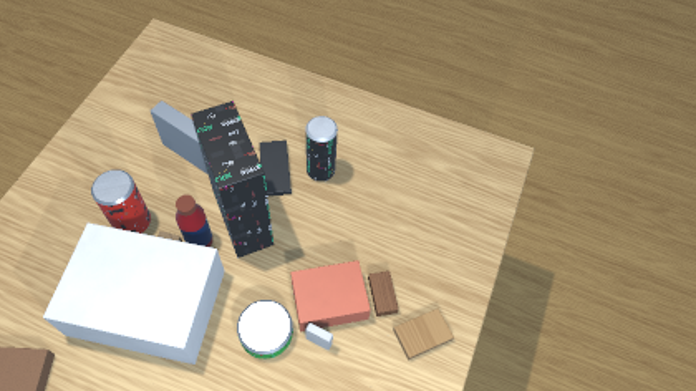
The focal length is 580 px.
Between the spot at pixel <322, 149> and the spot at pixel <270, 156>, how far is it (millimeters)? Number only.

141

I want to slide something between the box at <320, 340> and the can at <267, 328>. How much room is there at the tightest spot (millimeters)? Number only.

21

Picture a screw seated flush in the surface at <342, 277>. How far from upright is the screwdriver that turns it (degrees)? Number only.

0

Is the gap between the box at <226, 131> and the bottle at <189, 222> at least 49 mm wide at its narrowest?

no

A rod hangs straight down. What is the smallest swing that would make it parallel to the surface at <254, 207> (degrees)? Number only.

0

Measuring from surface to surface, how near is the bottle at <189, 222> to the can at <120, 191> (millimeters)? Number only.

70

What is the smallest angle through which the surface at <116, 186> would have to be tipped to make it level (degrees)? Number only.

0

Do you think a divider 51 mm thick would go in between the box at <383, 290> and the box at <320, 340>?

yes

